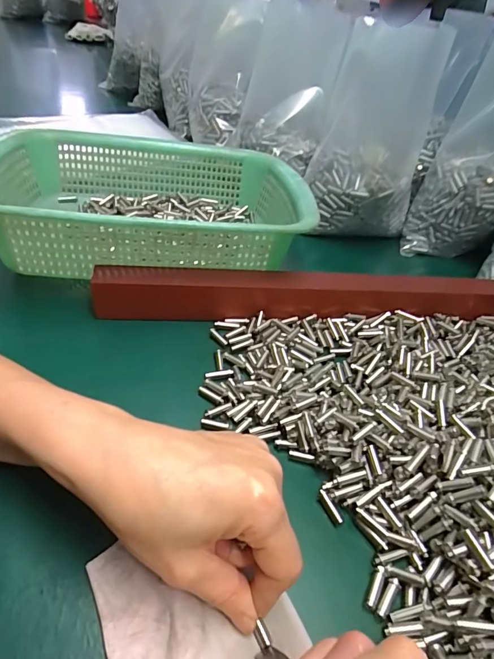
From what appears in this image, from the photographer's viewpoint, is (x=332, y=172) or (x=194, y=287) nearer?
(x=194, y=287)

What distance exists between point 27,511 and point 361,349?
26.1 cm

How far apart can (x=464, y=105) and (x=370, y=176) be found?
0.439 feet

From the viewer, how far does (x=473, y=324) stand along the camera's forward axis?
38.2cm

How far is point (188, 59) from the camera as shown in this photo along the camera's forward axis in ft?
2.076

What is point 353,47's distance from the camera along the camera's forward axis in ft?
1.398

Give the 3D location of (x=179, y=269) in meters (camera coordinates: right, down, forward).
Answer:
(-0.058, -0.051, 0.345)

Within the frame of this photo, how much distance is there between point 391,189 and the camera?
445 millimetres

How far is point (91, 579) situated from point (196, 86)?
631mm

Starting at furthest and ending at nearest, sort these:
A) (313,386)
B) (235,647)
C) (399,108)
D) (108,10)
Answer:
(108,10), (399,108), (313,386), (235,647)

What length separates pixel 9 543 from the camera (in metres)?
0.208

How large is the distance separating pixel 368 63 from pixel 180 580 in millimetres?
473

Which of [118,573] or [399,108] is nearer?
[118,573]

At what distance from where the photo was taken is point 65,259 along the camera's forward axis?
0.322 meters

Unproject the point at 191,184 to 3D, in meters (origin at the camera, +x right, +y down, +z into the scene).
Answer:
(-0.067, -0.177, 0.494)

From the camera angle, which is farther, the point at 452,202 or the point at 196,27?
the point at 196,27

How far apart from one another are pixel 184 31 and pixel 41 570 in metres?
0.735

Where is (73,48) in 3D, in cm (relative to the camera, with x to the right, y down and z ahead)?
(-53.1, -86.0, 123.5)

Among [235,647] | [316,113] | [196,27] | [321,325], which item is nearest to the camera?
[235,647]

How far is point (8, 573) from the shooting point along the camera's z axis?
198mm

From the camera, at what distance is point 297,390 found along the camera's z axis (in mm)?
292

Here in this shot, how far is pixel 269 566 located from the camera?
0.559 ft

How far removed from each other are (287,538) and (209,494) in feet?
0.125
